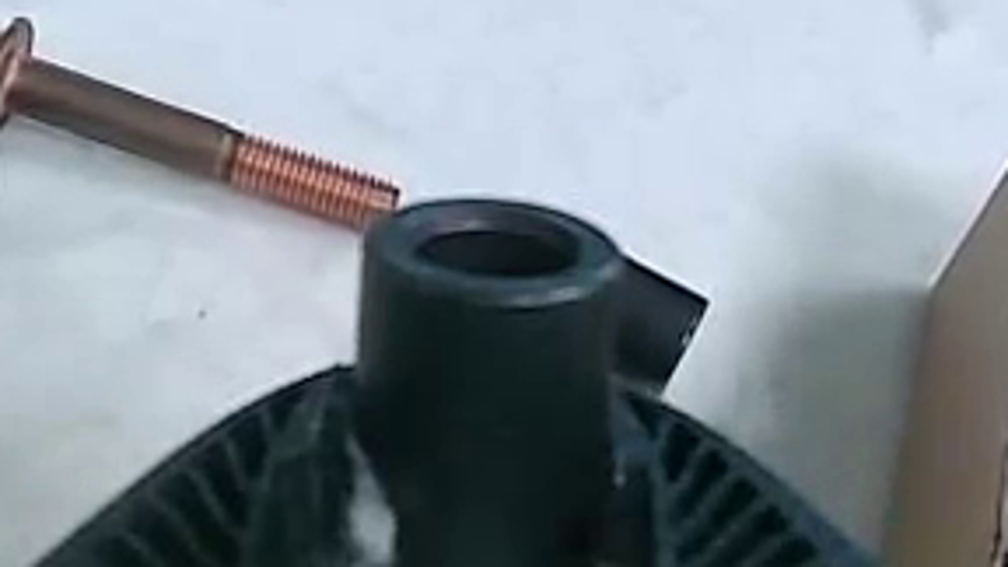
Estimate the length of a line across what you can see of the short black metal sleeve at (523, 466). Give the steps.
Physical size ~ 1.9 cm
Endpoints: (368, 456), (612, 473)
Size in the image = sqrt((612 - 368)**2 + (473 - 456)**2) = 245 px
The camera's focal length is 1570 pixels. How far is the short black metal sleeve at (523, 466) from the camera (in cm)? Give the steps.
Distance = focal length * physical size / size in the image = 1570 * 1.9 / 245 = 12.2 cm
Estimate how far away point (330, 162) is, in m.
0.275
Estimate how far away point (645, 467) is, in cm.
12.0
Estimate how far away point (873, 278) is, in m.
0.283
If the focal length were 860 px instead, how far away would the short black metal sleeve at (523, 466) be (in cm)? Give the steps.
Distance = focal length * physical size / size in the image = 860 * 1.9 / 245 = 6.7 cm
